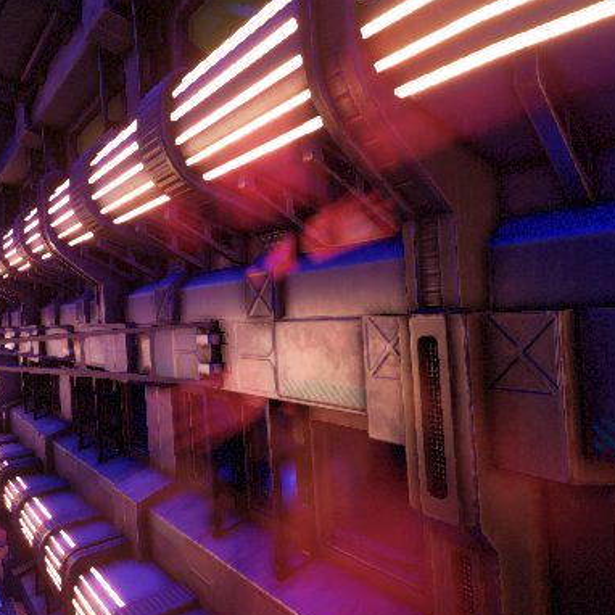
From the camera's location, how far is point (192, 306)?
203 inches

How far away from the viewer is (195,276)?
5.34 metres

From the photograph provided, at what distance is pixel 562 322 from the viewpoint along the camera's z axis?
7.35 ft

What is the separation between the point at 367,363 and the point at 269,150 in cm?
139

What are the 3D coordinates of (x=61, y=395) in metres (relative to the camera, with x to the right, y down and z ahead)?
(-5.40, 1.91, 11.13)

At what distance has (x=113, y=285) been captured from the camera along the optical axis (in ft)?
21.6

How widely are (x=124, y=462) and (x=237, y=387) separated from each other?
4531mm

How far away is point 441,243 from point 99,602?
5.53m

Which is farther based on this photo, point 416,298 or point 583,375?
point 416,298

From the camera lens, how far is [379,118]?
227 centimetres

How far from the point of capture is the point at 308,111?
2.58m

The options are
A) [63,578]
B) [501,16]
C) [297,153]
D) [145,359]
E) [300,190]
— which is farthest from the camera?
[63,578]

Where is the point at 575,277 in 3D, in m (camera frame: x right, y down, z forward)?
(1.23, -0.14, 2.42)

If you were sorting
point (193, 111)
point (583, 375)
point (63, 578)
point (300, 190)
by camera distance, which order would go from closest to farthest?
1. point (583, 375)
2. point (193, 111)
3. point (300, 190)
4. point (63, 578)

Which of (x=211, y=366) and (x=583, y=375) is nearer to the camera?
(x=583, y=375)

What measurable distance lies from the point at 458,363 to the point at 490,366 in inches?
6.8

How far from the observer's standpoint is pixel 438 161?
2.50m

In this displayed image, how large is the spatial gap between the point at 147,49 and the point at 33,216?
106 inches

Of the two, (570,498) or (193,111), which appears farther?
(193,111)

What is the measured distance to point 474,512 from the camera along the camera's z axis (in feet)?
8.01

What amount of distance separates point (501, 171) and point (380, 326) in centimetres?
107

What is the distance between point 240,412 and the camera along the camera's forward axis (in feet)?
18.3

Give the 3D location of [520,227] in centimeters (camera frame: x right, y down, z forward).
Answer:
(108, -41, 267)
